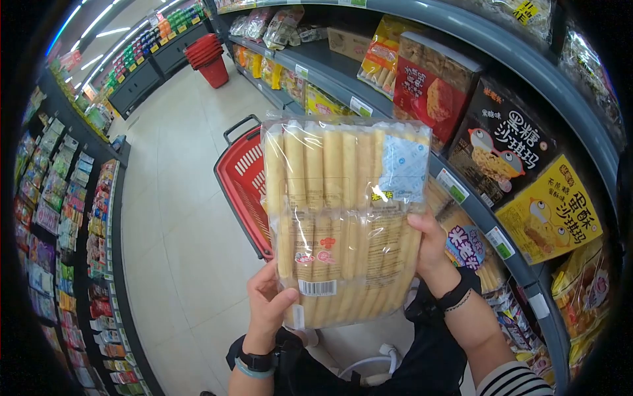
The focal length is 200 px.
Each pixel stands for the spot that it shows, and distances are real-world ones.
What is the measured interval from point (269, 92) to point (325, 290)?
1135 millimetres

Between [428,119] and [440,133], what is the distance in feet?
0.11

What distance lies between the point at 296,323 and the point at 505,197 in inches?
15.72

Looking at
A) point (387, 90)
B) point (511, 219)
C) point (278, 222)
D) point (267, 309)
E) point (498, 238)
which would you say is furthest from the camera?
point (387, 90)

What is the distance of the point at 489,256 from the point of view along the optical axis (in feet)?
1.28

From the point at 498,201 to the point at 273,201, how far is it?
0.38m

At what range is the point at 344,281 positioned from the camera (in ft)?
0.76

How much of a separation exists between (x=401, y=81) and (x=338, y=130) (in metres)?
0.26

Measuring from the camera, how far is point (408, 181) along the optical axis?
20.1 centimetres

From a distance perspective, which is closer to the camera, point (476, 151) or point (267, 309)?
point (267, 309)

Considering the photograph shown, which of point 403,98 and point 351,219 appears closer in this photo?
point 351,219

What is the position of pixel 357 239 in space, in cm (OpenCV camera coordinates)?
(3.9, 4.7, 22.6)

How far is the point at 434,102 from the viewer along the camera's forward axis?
0.29 m

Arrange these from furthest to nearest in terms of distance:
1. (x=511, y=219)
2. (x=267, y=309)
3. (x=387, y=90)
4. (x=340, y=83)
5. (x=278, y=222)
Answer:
(x=340, y=83)
(x=387, y=90)
(x=511, y=219)
(x=267, y=309)
(x=278, y=222)

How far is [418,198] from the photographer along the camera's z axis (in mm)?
209

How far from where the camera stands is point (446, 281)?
0.764 ft

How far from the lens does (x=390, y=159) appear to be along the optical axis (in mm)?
196

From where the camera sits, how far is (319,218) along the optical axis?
0.698ft

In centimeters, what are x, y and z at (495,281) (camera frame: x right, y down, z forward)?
(45.7, 22.2, 36.0)

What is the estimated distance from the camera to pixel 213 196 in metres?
0.93

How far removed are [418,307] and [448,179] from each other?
26.5cm

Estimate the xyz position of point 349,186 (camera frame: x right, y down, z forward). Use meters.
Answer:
(0.026, -0.012, 0.209)

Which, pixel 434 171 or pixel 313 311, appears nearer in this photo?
pixel 313 311
